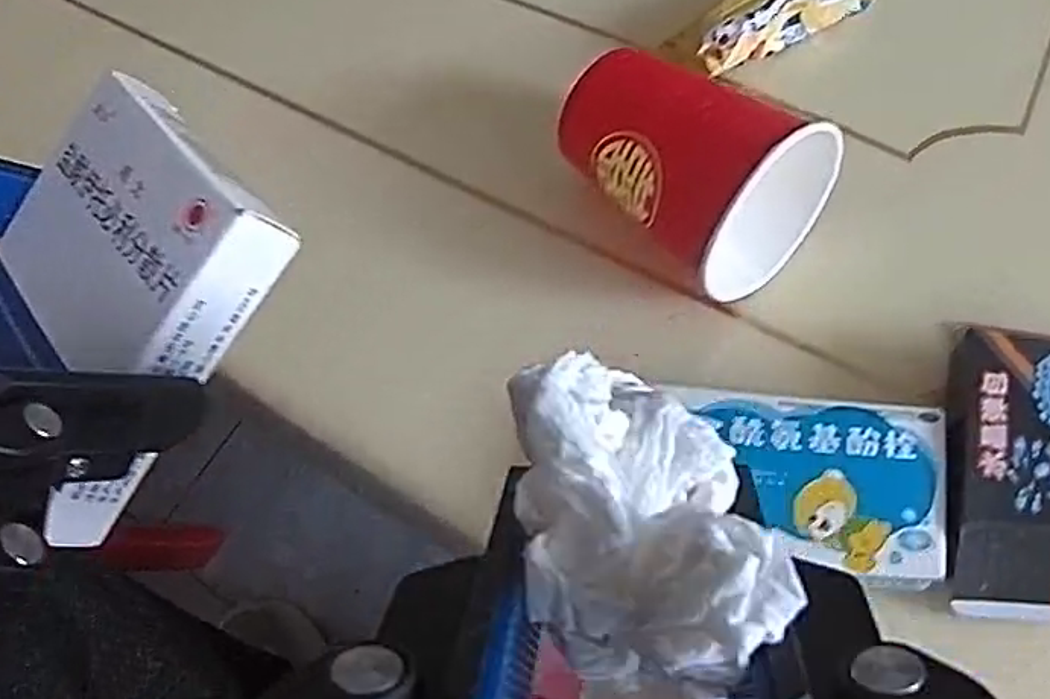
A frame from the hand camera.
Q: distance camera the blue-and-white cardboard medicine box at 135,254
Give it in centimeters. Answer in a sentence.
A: Seen from the camera, the blue-and-white cardboard medicine box at 135,254 lies at a depth of 16.5 centimeters.
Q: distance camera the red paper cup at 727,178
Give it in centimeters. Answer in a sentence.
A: Seen from the camera, the red paper cup at 727,178 lies at a depth of 30.1 centimeters.
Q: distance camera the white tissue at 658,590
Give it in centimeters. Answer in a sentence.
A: Seen from the camera, the white tissue at 658,590 lies at a depth of 9.2 centimeters.
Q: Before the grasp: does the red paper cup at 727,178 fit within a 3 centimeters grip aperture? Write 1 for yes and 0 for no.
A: 0
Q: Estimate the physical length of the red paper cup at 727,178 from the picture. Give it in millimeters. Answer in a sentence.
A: In the real world, the longest dimension of the red paper cup at 727,178 is about 102 millimeters.
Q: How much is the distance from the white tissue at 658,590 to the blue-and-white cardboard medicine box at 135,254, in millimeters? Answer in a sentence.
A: The blue-and-white cardboard medicine box at 135,254 lies at a distance from the white tissue at 658,590 of about 128 millimeters.
